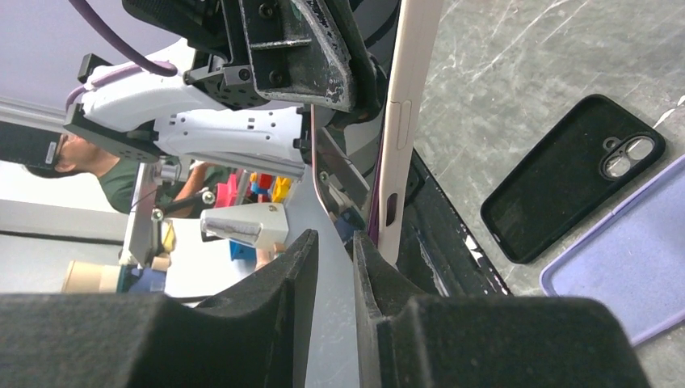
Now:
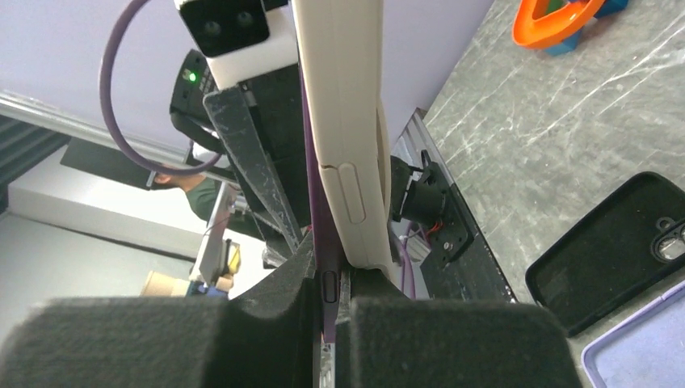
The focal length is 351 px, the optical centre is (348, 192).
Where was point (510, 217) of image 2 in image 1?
[459, 156]
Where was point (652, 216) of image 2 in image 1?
[599, 137]
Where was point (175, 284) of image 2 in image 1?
[103, 272]
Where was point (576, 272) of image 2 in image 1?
[529, 201]
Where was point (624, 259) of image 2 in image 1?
[574, 182]
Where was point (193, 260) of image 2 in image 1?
[120, 243]
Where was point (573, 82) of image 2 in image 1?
[514, 11]
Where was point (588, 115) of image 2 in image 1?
[531, 45]
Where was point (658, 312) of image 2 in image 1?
[607, 227]
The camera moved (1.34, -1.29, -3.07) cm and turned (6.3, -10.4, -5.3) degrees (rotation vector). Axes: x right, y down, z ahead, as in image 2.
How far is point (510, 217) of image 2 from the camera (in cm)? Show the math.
In image 1: (459, 156)
Lens distortion: small
With the camera's turn undone = (459, 156) rotated by (-6.3, 10.4, 5.3) degrees = (535, 208)
Disparity in x = 535 - 510 = 25 px
Pixels from centre = 535 - 348 = 187 px
Depth = (focal length · move right - pixels from centre · move ahead) / disparity = (351 · 1.34 - 187 · (-3.07)) / 25 = (470.34 - (-574.09)) / 25 = 1044.43 / 25 = 41.8 cm
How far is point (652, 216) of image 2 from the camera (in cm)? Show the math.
In image 1: (599, 137)
Lens distortion: small
With the camera's turn undone = (599, 137) rotated by (-6.3, 10.4, 5.3) degrees = (711, 200)
Disparity in x = 711 - 652 = 59 px
Pixels from centre = 711 - 348 = 363 px
Depth = (focal length · move right - pixels from centre · move ahead) / disparity = (351 · 1.34 - 363 · (-3.07)) / 59 = (470.34 - (-1114.41)) / 59 = 1584.75 / 59 = 26.9 cm
